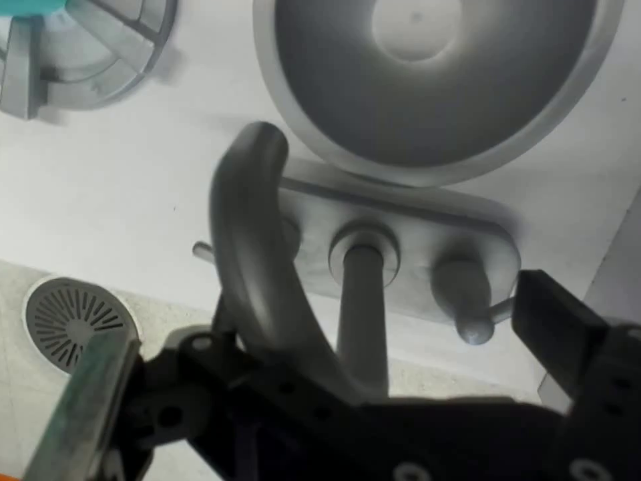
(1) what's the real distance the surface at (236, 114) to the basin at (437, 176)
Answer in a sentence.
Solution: The actual distance between the surface at (236, 114) and the basin at (437, 176) is close to 11.8 centimeters.
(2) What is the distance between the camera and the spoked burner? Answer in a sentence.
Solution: The depth of the spoked burner is 25.7 centimeters.
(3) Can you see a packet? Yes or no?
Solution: No
